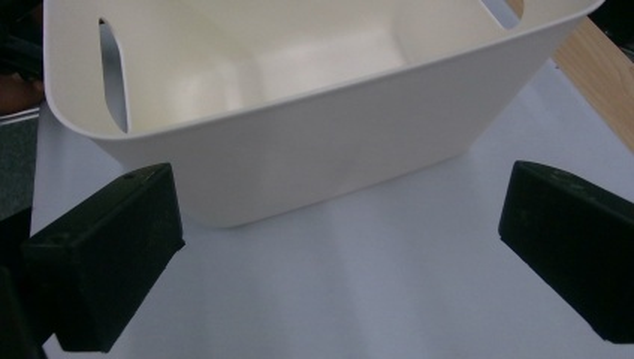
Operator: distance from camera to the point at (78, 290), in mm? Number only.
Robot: 55
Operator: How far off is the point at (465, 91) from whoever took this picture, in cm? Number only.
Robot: 16.8
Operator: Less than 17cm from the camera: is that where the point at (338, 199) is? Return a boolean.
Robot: false
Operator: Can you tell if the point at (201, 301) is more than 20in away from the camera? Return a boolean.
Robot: false
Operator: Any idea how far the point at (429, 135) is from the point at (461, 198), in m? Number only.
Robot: 0.088
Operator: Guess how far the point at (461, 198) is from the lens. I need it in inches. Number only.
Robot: 10.4
